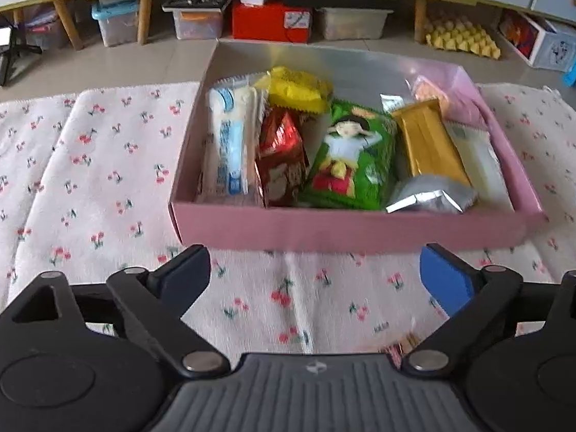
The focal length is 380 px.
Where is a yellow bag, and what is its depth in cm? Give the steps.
Position in the image: (298, 89)
Edges: (256, 80), (330, 99)
Span in the image = √((330 - 256)² + (99 - 80)²) = 76 px
Physical span ≈ 5.9 cm
Distance from the camera = focal length · physical span / span in the image = 380 · 5.9 / 76 = 29.5 cm
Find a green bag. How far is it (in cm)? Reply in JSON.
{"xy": [354, 161], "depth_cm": 24.2}
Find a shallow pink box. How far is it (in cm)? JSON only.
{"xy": [349, 227], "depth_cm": 22.4}
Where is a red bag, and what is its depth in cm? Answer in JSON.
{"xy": [280, 155], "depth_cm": 22.0}
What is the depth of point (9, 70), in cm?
87.9
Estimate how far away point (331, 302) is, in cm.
22.0
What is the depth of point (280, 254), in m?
0.238
